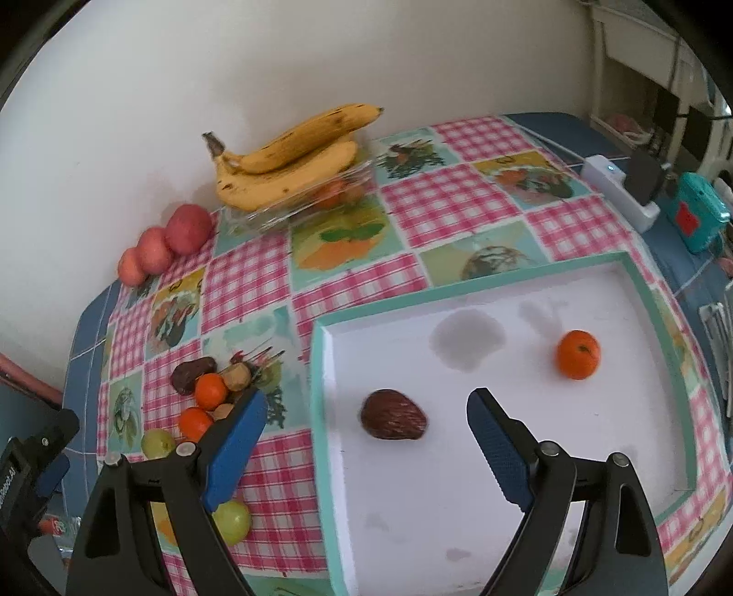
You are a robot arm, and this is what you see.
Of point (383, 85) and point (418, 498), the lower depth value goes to point (418, 498).
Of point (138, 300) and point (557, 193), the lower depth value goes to point (557, 193).
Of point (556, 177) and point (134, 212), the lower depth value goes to point (556, 177).
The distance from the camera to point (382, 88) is 31.6cm.
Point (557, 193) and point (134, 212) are 66.5cm apart.
